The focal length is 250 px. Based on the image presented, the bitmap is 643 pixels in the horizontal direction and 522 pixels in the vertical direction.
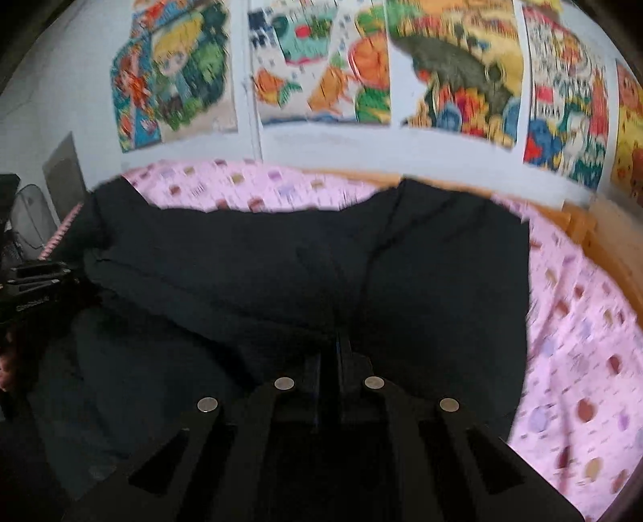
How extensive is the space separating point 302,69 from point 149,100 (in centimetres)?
42.8

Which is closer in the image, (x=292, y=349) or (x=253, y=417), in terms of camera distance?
(x=253, y=417)

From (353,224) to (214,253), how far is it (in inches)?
3.98

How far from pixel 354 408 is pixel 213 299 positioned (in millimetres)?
105

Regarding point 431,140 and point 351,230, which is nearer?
point 351,230

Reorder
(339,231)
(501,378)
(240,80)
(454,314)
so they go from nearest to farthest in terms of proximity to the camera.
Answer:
(501,378), (454,314), (339,231), (240,80)

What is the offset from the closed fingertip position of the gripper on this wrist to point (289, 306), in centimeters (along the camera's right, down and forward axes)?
(-2.0, -1.7, 0.4)

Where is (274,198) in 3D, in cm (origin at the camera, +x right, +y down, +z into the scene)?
(-6.1, -8.5, 28.7)

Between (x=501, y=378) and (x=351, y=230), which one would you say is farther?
(x=351, y=230)

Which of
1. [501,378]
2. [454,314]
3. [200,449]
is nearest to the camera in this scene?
[200,449]

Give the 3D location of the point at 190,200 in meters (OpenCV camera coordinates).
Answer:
(-0.174, -0.091, 0.281)

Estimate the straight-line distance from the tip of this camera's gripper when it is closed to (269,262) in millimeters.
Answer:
59

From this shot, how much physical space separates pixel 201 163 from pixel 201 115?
0.23 m

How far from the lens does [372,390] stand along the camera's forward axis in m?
0.07

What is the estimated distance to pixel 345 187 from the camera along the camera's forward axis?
0.985 feet

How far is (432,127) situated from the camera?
36.0 cm

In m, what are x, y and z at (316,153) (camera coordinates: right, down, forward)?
(-0.017, -0.227, 0.449)

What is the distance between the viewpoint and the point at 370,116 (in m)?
0.38

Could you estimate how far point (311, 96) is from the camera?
1.231 feet

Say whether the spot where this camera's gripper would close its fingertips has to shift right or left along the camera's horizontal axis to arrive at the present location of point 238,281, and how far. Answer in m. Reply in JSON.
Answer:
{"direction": "left", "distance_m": 0.053}

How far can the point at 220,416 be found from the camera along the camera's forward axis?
0.06 meters

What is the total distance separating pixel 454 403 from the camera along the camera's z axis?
6.5 centimetres

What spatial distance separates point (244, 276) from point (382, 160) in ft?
1.25

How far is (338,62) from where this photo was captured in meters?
0.32

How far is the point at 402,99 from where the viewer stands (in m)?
0.34

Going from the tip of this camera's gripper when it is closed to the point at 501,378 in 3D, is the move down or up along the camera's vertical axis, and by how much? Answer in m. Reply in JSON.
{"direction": "down", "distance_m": 0.022}

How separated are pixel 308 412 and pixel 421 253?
129mm
